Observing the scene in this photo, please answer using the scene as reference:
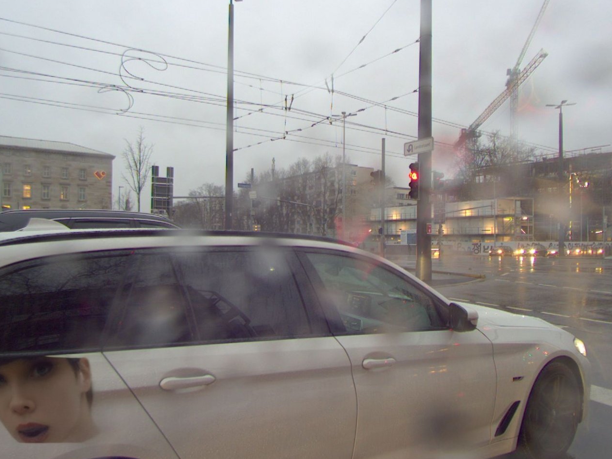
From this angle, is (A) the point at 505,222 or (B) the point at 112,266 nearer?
(B) the point at 112,266

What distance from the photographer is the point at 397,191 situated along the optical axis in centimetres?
1532

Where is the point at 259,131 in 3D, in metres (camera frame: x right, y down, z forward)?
(-2.27, -4.58, 23.02)

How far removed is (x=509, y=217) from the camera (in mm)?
78933

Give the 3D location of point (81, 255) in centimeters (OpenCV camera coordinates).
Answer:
(-92, 10, 191)

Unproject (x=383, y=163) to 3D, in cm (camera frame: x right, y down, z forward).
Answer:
(247, -203, 1541)

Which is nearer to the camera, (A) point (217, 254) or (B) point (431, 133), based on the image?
(A) point (217, 254)

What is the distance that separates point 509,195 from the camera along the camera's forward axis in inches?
3120

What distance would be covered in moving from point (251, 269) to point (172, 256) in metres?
0.42

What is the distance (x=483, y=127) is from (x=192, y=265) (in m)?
13.9

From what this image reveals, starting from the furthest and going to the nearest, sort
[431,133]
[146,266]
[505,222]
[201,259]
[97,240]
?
1. [505,222]
2. [431,133]
3. [201,259]
4. [146,266]
5. [97,240]

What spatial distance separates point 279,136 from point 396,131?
9114mm

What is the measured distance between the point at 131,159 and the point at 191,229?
806 inches

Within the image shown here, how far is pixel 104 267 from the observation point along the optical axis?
192 cm

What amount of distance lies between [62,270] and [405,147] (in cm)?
1422

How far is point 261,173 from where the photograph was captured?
23348 millimetres

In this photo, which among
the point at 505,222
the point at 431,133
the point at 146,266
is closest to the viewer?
the point at 146,266

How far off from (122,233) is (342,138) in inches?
538

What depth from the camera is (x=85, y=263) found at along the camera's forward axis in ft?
6.30

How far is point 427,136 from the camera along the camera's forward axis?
14.6 meters

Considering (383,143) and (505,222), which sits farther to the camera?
(505,222)

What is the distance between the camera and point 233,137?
75.7ft

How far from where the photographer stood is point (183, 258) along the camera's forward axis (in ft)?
6.99
